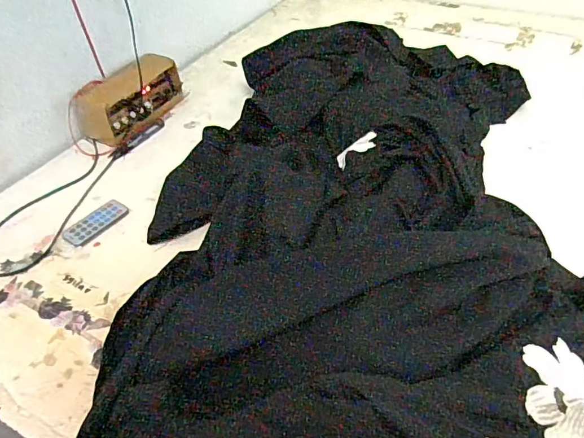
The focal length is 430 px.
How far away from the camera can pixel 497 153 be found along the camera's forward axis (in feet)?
2.20

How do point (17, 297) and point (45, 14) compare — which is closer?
point (17, 297)

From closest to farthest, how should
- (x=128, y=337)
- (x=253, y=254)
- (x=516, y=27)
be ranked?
1. (x=128, y=337)
2. (x=253, y=254)
3. (x=516, y=27)

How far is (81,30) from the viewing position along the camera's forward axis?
695mm

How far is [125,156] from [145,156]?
34 mm

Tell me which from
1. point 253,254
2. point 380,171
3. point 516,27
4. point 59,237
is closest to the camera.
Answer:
point 253,254

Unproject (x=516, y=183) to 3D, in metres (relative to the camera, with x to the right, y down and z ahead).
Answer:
(0.338, -0.054, 0.639)

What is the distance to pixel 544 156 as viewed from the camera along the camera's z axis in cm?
65.8

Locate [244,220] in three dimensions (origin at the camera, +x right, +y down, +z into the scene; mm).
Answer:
(-56, 2, 504)

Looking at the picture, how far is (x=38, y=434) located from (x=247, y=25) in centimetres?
94.5

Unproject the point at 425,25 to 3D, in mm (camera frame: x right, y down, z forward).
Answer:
(311, -452, 996)

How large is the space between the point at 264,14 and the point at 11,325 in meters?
0.91

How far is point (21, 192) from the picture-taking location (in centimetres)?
66.5

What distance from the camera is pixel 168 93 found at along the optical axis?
0.78 metres

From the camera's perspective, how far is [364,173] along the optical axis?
53.5 cm

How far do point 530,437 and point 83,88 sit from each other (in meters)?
0.76

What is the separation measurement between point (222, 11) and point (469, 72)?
1.917 feet

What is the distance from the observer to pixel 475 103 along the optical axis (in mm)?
665

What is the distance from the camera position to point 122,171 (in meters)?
0.67

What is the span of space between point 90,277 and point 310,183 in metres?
0.30

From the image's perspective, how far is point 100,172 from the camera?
680 millimetres

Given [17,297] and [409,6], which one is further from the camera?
[409,6]
